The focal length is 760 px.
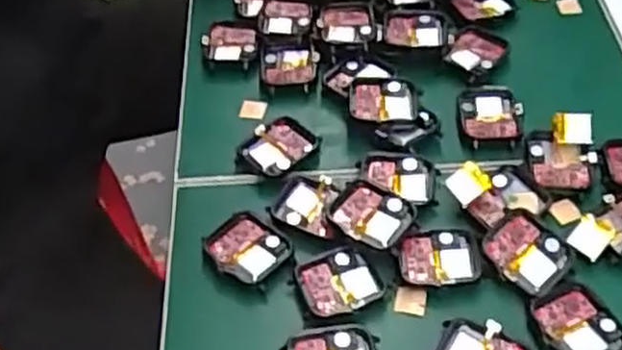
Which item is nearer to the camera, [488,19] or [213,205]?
[213,205]

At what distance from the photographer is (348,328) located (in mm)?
379

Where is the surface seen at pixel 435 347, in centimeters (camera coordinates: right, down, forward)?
(6.1, 8.5, 37.7)

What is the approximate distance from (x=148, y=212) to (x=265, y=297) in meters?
0.997

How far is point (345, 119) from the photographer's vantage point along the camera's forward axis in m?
0.477

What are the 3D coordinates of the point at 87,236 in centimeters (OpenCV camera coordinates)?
(-19.0, 5.2, 65.0)

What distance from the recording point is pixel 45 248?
2.075 feet

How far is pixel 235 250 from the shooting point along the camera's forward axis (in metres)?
0.417

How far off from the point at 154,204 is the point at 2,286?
2.500ft

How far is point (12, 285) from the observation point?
2.031 ft

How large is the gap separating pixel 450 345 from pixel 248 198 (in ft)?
0.470

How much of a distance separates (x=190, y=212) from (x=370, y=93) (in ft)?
0.436

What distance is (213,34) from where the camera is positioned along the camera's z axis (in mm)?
527

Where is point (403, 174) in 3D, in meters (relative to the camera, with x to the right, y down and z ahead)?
(0.054, 0.000, 0.447)

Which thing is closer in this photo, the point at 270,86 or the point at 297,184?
the point at 297,184

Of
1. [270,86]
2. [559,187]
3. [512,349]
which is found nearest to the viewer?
[512,349]

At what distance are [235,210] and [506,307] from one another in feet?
0.517

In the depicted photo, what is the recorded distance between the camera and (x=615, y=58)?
0.506 m

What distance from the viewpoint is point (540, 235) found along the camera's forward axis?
0.408 meters

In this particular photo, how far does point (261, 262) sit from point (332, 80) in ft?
0.480

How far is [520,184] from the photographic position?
0.439 metres

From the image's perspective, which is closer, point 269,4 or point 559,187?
point 559,187

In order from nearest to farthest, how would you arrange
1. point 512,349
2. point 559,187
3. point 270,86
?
point 512,349, point 559,187, point 270,86
